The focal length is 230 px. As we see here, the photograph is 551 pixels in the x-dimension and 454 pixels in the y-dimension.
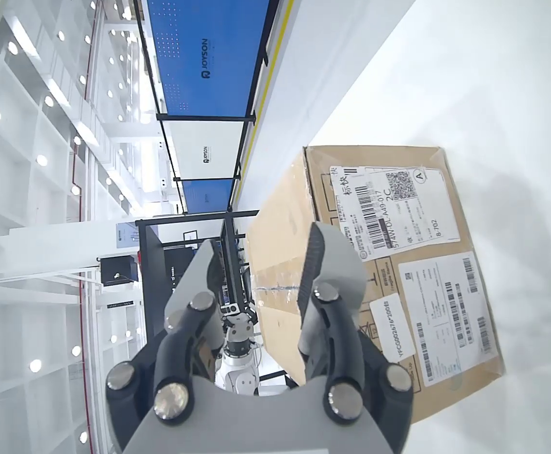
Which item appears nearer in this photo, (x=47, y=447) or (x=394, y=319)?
(x=394, y=319)

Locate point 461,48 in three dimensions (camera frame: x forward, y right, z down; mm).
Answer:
(201, 171, -163)

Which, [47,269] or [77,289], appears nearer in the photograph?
[47,269]

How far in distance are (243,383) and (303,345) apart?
551 millimetres

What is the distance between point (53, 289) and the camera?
3.980 metres

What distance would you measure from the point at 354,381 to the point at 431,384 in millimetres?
187

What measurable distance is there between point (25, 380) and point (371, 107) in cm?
522.8

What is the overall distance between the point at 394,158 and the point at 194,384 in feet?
0.797

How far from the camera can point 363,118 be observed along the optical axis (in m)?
0.342

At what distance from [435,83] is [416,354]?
0.260 m

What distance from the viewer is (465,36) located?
195mm

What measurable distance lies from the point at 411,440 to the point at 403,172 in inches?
14.74

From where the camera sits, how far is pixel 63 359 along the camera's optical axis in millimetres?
3807

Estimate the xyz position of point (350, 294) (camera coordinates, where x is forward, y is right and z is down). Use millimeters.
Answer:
(90, 29, 27)

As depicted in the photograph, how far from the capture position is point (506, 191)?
18.7 cm

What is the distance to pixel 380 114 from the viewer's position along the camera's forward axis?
30.9 centimetres

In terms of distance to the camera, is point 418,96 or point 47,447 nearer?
point 418,96

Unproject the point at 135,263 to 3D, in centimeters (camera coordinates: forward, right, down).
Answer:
(383.8, -236.1, 64.2)

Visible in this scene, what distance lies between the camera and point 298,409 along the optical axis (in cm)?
5.4

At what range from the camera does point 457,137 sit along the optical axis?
8.65 inches

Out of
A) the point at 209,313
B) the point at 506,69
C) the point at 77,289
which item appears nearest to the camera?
the point at 209,313

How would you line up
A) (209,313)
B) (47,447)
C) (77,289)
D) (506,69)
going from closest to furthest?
(209,313) < (506,69) < (47,447) < (77,289)

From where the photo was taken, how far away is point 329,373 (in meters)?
0.062
